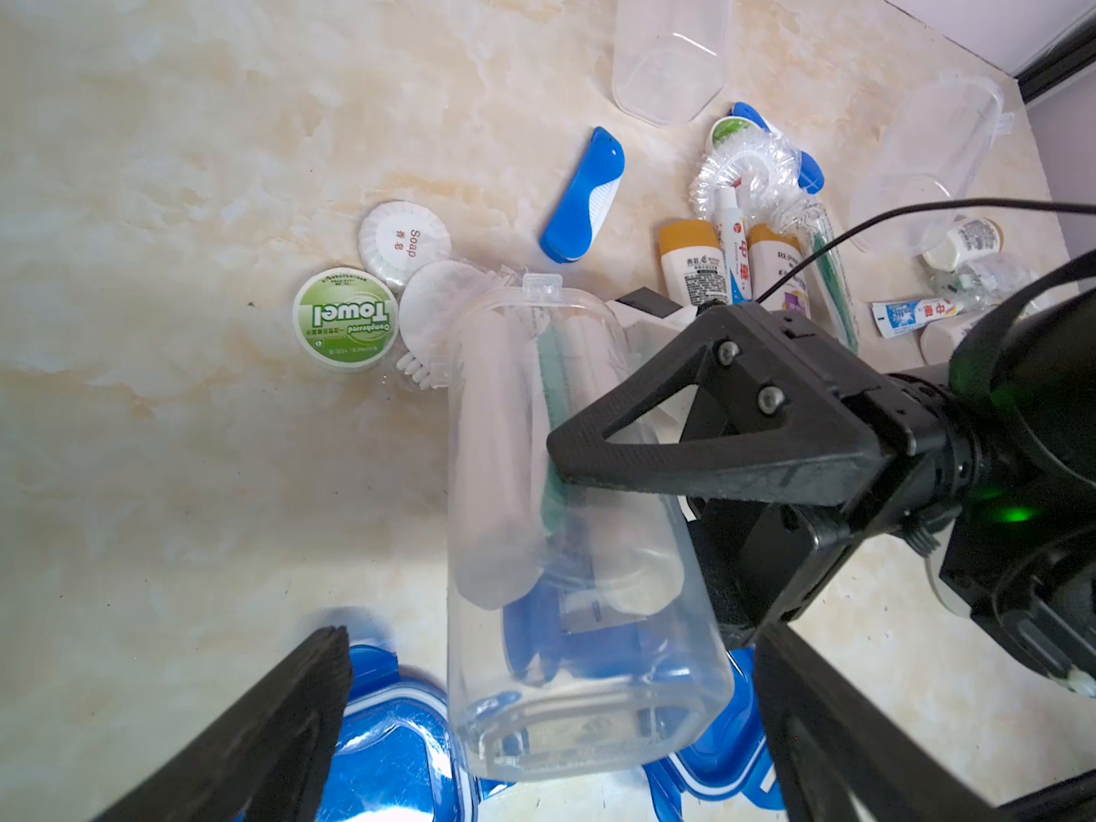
Input: Teleop here, how wide is the round soap so I can set the jaws? Reply in plain English.
Output: The breadth of the round soap is about 46 millimetres.
Input: So how far away from us is the blue lids in this picture? Reply in plain English.
Output: The blue lids sit 189 millimetres from the camera.
Input: Which would the camera see as farther away: the round soap or the counter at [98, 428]? Reply in plain English.
Output: Of the two, the round soap and the counter, the farther is the round soap.
